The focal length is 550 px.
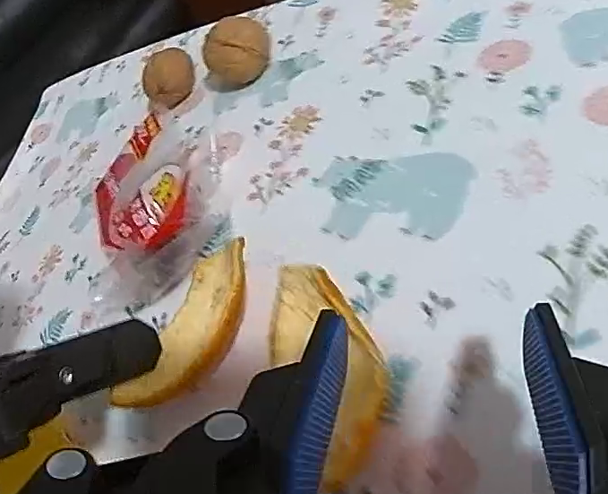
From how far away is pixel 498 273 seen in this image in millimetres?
164

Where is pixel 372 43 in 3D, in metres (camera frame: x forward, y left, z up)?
(0.259, -0.031, 0.100)

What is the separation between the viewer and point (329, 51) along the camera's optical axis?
27.2 cm

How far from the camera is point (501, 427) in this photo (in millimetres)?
139

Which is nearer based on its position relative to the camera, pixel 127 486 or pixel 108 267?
pixel 127 486

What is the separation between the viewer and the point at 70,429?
219mm

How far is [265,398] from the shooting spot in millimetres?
98

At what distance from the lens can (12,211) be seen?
36.2 cm

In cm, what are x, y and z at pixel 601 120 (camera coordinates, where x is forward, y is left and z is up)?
(17.2, -10.5, 4.4)

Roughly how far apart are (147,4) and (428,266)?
1001 mm

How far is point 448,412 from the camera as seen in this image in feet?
0.49

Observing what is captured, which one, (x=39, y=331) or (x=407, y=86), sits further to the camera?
(x=39, y=331)

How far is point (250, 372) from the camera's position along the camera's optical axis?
0.19 metres

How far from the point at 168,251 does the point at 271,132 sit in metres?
0.08

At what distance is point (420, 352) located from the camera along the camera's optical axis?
163 millimetres

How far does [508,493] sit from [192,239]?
146 mm

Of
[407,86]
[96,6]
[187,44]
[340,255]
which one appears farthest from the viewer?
[96,6]

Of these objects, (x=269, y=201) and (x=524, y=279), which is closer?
(x=524, y=279)

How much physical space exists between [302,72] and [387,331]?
155 millimetres

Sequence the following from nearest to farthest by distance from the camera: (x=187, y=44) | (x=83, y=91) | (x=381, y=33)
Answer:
(x=381, y=33) → (x=187, y=44) → (x=83, y=91)

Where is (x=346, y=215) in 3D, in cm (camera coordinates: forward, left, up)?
(20.8, -1.6, 1.2)

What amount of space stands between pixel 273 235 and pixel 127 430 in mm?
99

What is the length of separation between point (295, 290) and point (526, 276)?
2.78 inches
